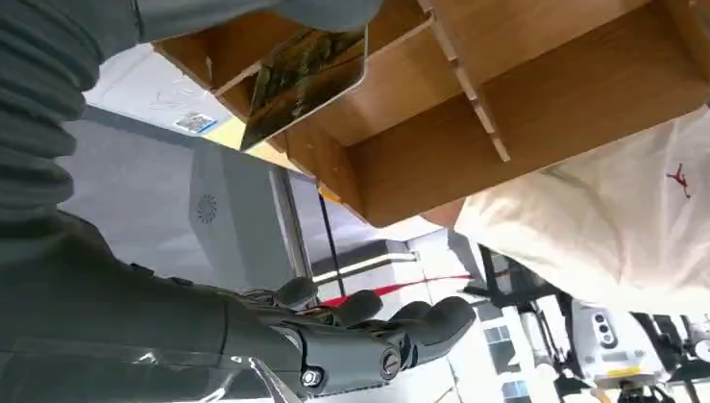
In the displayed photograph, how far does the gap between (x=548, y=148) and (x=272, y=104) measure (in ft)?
0.527

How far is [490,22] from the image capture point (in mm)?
228

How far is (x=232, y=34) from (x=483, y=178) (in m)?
0.157

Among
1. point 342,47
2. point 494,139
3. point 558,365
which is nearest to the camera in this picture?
point 342,47

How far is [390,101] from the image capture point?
10.46 inches

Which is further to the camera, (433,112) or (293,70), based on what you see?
(433,112)

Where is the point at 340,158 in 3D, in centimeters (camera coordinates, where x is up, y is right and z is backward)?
(2.9, -1.0, -28.4)

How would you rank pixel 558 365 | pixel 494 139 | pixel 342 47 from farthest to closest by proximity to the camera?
pixel 558 365 → pixel 494 139 → pixel 342 47

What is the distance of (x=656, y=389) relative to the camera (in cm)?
167.1

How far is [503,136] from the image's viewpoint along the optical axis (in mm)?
247

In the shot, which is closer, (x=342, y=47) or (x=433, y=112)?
(x=342, y=47)

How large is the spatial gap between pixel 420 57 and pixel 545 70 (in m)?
0.074

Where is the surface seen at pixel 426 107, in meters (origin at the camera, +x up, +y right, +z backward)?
(0.061, 0.046, -0.273)

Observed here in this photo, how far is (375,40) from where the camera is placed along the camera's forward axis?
0.180 metres

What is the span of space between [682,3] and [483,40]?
0.090m

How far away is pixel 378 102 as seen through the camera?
0.265 meters

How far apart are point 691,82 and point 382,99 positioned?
0.525 feet

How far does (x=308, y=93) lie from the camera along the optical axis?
5.70 inches

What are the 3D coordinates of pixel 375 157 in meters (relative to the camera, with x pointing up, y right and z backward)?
(0.030, 0.014, -0.286)

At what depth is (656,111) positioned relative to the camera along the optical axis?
0.214m

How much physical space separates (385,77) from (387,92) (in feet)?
0.041

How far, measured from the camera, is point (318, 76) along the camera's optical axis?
14.7 centimetres

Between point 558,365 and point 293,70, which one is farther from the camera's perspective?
point 558,365
